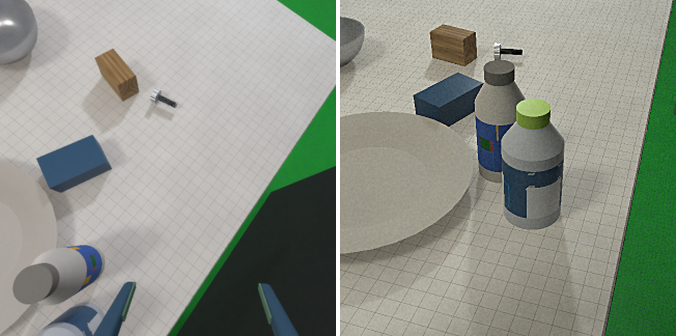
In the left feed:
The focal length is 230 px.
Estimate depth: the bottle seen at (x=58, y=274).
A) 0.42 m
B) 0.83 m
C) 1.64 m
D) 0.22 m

D) 0.22 m

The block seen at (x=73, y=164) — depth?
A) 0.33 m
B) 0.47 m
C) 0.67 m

A) 0.33 m

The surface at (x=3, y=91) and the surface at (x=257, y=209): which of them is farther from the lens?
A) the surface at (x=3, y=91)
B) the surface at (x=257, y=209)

B) the surface at (x=257, y=209)

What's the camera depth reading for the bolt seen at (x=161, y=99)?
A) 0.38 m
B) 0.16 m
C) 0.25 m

A) 0.38 m

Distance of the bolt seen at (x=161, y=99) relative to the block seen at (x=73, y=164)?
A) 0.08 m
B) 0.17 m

B) 0.17 m

